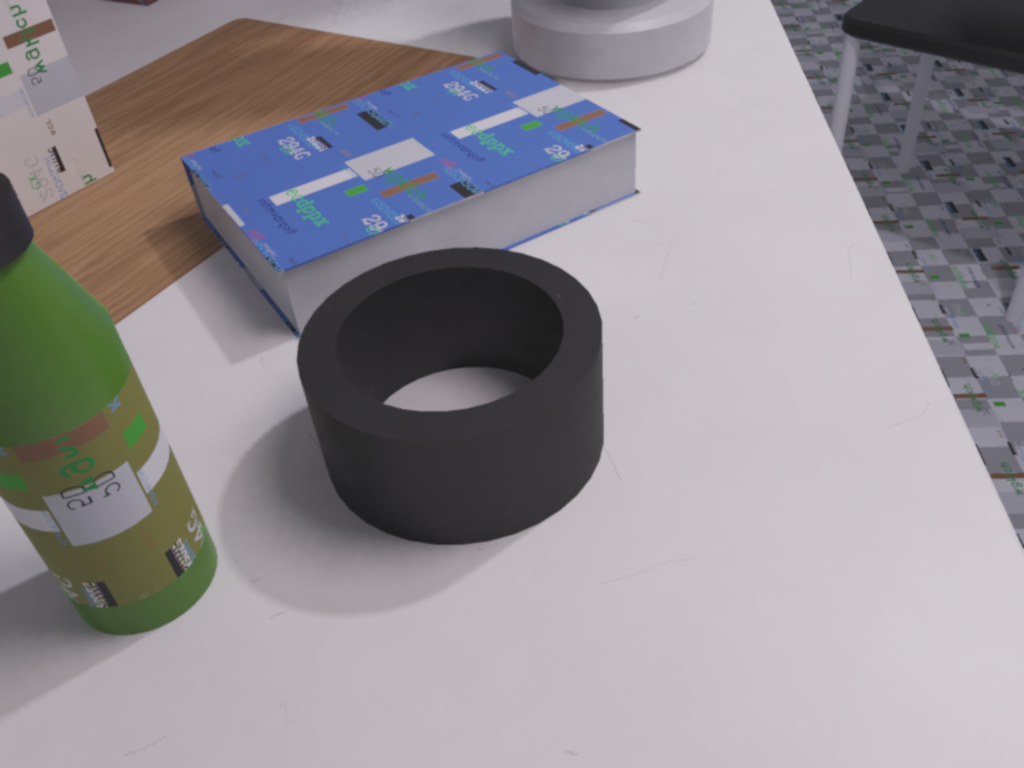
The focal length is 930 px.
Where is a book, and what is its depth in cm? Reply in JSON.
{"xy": [410, 177], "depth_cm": 41.6}
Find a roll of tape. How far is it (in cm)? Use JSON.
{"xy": [467, 450], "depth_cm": 27.4}
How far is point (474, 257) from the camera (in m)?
0.34
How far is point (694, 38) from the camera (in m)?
0.55
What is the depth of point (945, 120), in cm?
220.3
